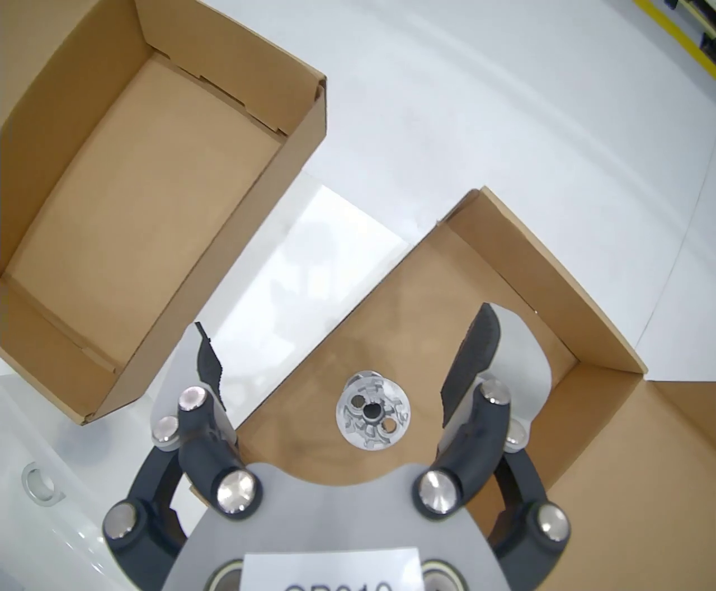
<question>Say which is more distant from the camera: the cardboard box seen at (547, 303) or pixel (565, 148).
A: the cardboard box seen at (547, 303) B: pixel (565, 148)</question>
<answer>B</answer>
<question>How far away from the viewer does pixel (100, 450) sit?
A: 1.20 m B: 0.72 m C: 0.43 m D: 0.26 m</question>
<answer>D</answer>
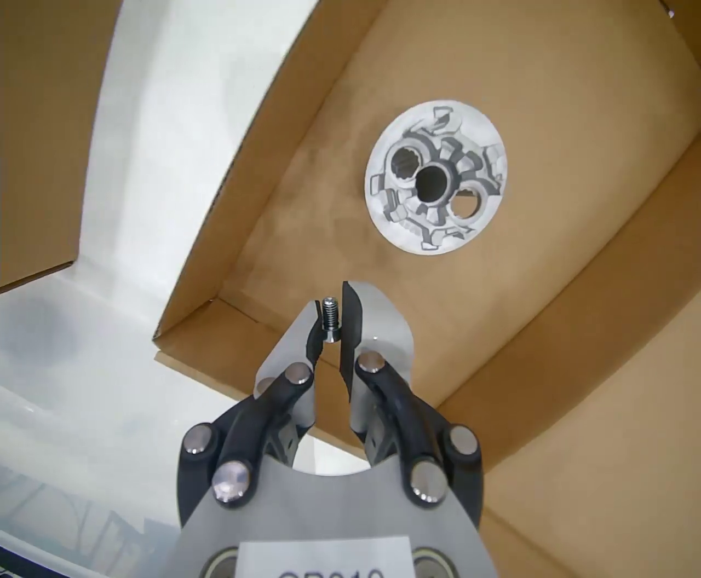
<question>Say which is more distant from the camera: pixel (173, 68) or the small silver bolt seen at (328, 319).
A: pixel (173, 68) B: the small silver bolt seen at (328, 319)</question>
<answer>A</answer>
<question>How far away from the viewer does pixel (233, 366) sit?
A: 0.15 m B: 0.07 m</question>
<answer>A</answer>
